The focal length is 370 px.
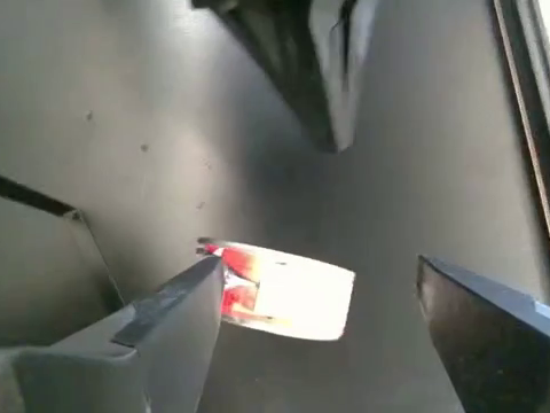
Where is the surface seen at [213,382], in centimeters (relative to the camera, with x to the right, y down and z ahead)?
(-3.8, 11.1, 23.4)

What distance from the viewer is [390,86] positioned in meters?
0.291

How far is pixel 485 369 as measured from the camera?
0.073m

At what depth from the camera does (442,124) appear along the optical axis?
28.7 cm

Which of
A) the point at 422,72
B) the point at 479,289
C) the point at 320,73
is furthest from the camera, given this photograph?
the point at 422,72

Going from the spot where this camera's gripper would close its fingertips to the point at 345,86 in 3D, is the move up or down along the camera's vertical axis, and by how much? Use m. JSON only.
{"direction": "up", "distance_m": 0.067}

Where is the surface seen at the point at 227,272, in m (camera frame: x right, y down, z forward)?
(-0.020, 0.029, 0.163)

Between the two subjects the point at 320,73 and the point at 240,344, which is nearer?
the point at 320,73

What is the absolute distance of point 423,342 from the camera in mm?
249

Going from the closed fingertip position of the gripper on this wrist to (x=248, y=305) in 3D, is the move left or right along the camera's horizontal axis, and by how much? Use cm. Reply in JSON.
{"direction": "left", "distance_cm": 2.6}

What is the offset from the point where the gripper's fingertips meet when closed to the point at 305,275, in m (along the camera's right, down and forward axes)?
(-0.001, 0.011, 0.054)

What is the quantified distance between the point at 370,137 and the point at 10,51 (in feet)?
0.886

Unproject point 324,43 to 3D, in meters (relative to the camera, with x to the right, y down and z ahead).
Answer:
(0.018, -0.058, 0.131)

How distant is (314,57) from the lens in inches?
5.18

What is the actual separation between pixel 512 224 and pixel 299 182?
0.164 metres

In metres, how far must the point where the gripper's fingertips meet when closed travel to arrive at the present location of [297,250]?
0.149

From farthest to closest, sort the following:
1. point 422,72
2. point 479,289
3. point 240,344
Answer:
point 422,72, point 240,344, point 479,289

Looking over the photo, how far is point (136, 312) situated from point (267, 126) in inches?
8.72

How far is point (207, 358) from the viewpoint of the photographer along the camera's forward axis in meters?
0.090

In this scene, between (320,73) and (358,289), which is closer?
(320,73)

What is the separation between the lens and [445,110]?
0.290 metres

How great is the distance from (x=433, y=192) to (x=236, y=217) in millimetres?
147

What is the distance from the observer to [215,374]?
0.235 metres

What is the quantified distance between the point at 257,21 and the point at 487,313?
112mm

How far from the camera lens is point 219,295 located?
0.099m

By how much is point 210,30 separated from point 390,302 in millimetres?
244

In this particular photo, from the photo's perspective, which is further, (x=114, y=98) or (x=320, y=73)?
(x=114, y=98)
